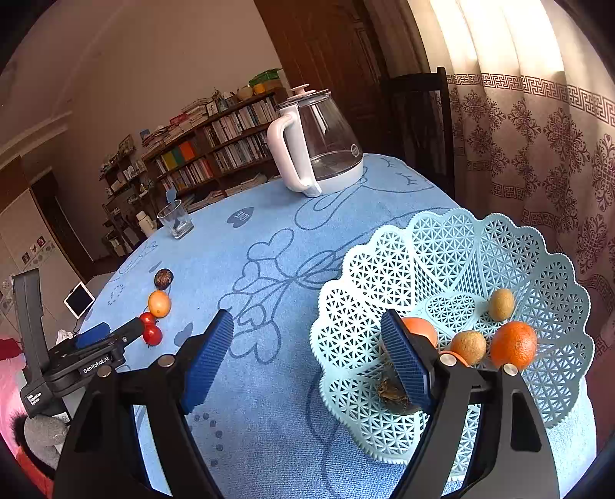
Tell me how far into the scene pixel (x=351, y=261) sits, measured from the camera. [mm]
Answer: 192 millimeters
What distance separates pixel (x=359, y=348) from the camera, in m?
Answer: 0.163 meters
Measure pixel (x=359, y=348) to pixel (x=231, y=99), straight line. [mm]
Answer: 2004 millimeters
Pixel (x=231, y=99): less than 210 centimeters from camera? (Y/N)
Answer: Y
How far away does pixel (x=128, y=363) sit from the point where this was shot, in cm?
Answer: 23.8 centimeters
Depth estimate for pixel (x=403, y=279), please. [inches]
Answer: 7.9 inches
